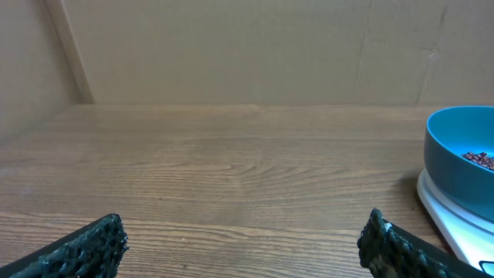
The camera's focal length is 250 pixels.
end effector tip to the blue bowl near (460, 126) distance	369 mm
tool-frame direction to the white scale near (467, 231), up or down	down
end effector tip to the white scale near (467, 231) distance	285 mm
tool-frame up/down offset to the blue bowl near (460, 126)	down 56 mm
